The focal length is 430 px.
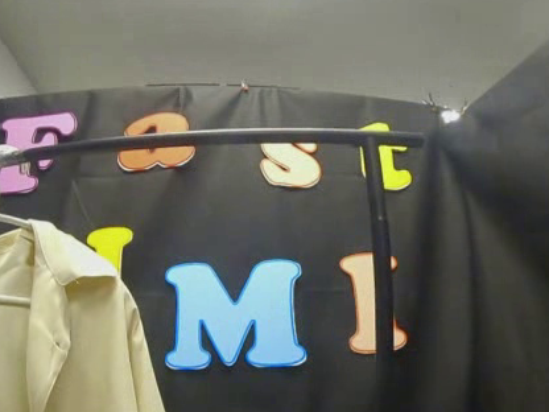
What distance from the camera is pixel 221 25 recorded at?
2.466 metres

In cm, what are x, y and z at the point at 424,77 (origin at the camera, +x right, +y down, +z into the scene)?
(108.3, -110.6, 282.9)

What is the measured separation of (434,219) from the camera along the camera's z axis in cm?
111.2

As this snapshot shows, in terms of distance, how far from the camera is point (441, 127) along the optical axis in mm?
1279

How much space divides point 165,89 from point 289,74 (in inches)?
67.47

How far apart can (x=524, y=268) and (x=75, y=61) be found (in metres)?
2.914

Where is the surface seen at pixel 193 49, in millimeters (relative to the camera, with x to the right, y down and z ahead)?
(-499, -1215, 2630)

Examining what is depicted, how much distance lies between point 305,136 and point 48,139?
106.1 cm

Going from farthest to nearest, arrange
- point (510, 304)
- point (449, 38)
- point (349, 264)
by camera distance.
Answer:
point (449, 38) → point (349, 264) → point (510, 304)

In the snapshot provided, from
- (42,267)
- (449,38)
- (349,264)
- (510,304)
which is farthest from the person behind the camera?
(449,38)

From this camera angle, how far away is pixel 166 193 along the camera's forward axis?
1.124 m

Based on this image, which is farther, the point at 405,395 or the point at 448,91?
the point at 448,91

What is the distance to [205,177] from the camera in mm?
1161

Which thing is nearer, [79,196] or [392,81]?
[79,196]

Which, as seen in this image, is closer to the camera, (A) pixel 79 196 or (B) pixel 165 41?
(A) pixel 79 196

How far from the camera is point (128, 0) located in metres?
2.175

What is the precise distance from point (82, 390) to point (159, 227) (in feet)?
2.329

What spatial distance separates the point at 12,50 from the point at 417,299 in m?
3.047

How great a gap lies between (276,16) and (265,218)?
1917 mm

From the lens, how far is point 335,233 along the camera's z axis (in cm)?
110.3

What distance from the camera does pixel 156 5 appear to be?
225.0 cm

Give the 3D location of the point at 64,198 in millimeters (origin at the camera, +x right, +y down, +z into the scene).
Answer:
(-581, -46, 1080)

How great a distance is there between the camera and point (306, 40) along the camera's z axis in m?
2.592
